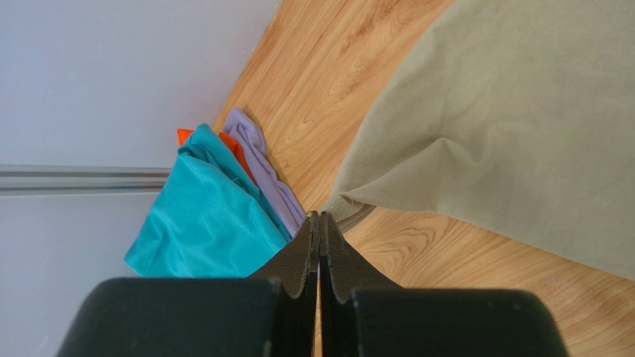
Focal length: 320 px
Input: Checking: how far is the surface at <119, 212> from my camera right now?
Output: 0.498 m
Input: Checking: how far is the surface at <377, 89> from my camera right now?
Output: 0.293 m
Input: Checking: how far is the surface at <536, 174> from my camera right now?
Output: 0.206 m
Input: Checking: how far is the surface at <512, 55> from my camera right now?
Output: 0.216 m
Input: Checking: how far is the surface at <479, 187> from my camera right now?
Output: 0.228 m
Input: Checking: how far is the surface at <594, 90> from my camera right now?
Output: 0.186 m
